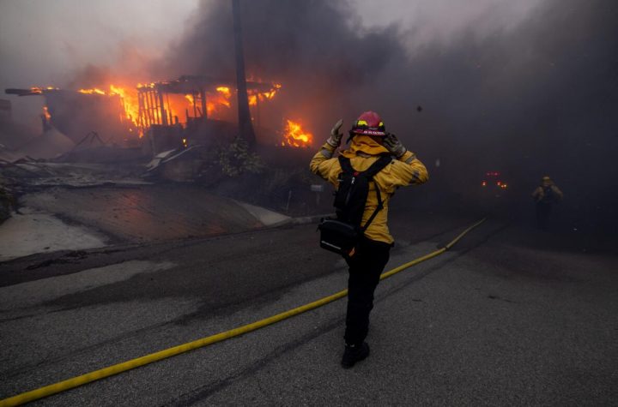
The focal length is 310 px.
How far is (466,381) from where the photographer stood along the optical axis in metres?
2.36

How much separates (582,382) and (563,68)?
19.5m

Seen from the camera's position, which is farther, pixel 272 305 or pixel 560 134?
pixel 560 134

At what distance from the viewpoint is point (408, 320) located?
3.27 meters

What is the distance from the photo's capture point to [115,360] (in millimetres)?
2375

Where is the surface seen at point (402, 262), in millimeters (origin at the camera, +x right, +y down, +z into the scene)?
(1604, 1020, 5281)

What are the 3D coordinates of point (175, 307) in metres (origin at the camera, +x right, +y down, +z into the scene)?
(-1.44, 1.12, 3.32)

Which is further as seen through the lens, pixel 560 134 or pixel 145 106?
pixel 145 106

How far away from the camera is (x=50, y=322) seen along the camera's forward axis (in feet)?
9.49

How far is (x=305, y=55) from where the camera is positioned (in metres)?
20.2

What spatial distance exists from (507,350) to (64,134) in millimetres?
27115

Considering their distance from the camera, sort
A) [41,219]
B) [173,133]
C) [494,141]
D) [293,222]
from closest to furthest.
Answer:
[41,219] < [293,222] < [173,133] < [494,141]

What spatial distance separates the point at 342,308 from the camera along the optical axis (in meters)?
3.45

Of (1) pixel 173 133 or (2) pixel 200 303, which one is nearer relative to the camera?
(2) pixel 200 303

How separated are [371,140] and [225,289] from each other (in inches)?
102

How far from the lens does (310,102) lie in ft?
70.8

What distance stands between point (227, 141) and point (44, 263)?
32.7 feet

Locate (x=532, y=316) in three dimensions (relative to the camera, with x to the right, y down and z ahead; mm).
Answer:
(2569, 1302, 3523)

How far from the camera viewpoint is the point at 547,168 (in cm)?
1811

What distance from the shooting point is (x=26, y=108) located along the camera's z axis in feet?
97.1

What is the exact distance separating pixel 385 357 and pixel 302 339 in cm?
74

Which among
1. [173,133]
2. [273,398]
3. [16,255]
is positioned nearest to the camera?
[273,398]

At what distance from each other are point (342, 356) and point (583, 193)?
19980 millimetres
